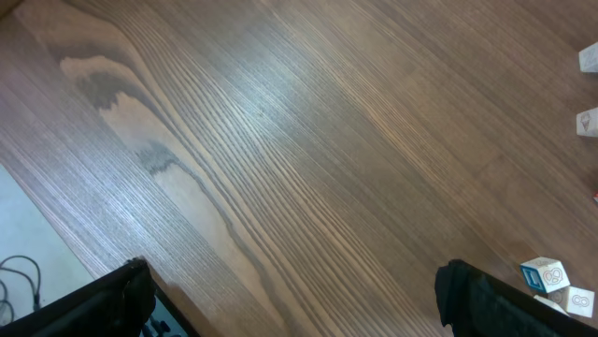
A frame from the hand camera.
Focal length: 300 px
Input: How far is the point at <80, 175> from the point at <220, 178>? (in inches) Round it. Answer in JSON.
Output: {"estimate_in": 8}
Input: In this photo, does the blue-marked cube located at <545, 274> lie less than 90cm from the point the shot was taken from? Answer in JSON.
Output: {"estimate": true}
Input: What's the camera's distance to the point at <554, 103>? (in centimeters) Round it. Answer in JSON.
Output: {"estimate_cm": 42}
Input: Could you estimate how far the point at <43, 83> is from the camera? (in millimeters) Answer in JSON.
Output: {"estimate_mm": 428}
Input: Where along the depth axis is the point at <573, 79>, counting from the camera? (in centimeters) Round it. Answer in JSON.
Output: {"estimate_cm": 42}
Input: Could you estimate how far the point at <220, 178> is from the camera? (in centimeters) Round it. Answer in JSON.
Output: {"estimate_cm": 41}
